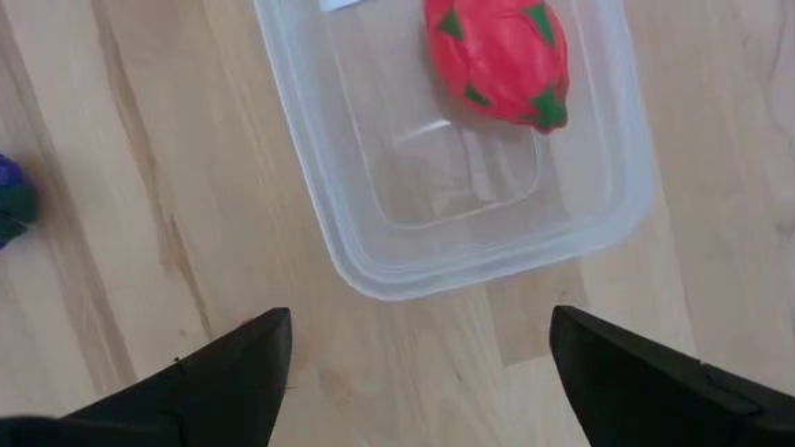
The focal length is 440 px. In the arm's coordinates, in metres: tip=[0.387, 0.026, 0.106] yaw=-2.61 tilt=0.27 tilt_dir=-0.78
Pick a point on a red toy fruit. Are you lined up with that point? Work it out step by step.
Red toy fruit: at (499, 43)
Spot straight below the gripper: (414, 264)
Gap right in the picture ≈ 0.029 m
Gap up in the picture ≈ 0.087 m
Picture right, in the arm's axes = (cos(yaw), sin(yaw)) = (cos(-2.61), sin(-2.61)) = (-0.862, -0.507)
Picture up, in the arm's axes = (-sin(yaw), cos(yaw)) = (0.507, -0.862)
Move = gap right · picture right + gap up · picture up = 0.029 · (-0.862, -0.507) + 0.087 · (0.507, -0.862) = (0.019, -0.090) m
Goal = tip + move = (0.387, 0.026) + (0.019, -0.090) = (0.406, -0.064) m
Length of the move = √(0.019² + (-0.090)²) = 0.092 m
Lined up (within 0.02 m)? 0.092 ≥ 0.02, so no
